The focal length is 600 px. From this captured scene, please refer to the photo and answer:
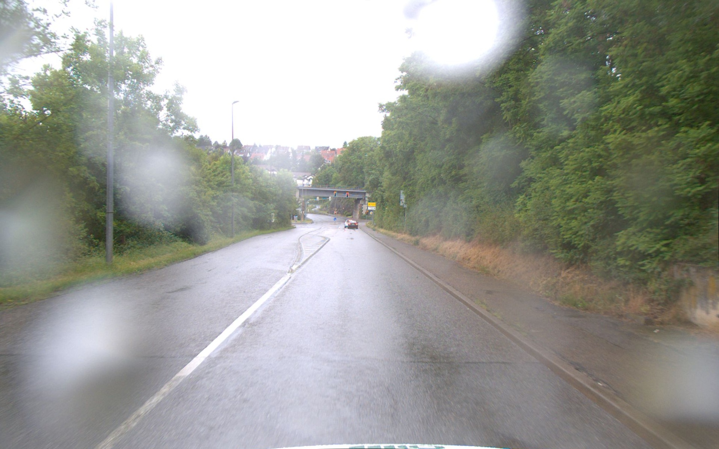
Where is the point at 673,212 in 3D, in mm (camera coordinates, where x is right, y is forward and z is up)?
(5064, 9953, 126)

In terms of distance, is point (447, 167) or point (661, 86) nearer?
point (661, 86)

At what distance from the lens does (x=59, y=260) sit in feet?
52.5

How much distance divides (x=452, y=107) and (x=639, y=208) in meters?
17.4

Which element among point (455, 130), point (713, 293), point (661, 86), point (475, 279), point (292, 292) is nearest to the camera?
point (713, 293)

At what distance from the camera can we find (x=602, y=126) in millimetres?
12269

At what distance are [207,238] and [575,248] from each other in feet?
84.6

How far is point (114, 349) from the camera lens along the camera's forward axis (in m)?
7.13

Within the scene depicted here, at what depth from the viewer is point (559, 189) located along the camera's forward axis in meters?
14.1

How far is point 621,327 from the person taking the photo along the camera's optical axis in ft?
29.0

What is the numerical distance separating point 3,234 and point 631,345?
618 inches

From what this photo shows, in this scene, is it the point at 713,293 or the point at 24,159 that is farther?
the point at 24,159

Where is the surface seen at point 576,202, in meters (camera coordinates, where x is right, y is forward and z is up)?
(4.60, 13.17, 0.38)

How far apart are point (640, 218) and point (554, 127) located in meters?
8.15

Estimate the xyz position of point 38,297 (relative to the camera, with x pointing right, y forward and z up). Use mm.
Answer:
(-6062, 11221, -1358)

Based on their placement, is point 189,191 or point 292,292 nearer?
point 292,292

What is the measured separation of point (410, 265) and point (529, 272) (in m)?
5.48

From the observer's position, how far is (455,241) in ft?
96.9

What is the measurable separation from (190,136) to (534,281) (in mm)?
16639

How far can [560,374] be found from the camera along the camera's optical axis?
20.3ft

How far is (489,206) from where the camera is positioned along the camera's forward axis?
21.7m

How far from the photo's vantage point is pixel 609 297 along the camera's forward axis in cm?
1102

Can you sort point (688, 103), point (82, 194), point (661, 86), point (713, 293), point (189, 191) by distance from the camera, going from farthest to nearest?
point (189, 191) → point (82, 194) → point (661, 86) → point (688, 103) → point (713, 293)
